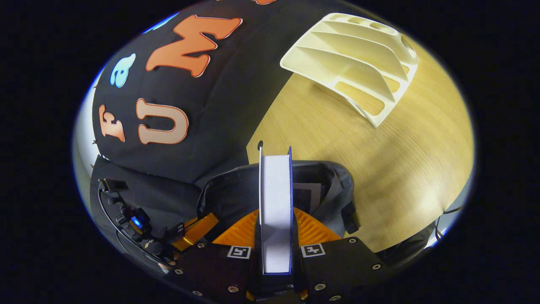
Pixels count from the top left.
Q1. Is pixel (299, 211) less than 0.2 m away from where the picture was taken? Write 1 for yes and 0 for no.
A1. 1

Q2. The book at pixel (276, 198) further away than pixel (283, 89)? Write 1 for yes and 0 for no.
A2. 0

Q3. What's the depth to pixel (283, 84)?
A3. Measured from the camera, pixel (283, 84) is 587 mm away.

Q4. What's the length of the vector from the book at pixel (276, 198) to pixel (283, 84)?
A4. The direct distance between the book at pixel (276, 198) and pixel (283, 84) works out to 641 mm.

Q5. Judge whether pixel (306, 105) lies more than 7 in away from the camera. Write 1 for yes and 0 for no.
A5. 1

